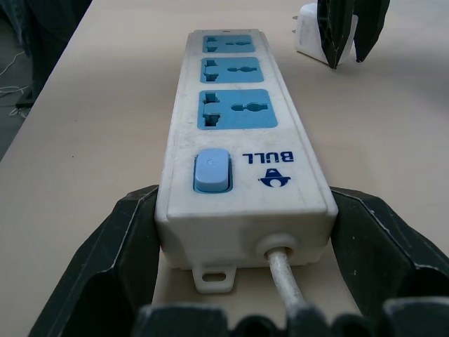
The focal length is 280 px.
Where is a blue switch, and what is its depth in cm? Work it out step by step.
Pixel: (211, 171)
Edges: (193, 170), (231, 170)
Apparent span = 231 - 193 = 38 px
True span ~ 1.1 cm
Distance = focal length * true span / apparent span = 280 * 1.1 / 38 = 8.1 cm
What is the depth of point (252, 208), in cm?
7.8
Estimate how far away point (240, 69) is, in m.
0.144
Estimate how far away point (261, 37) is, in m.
0.180
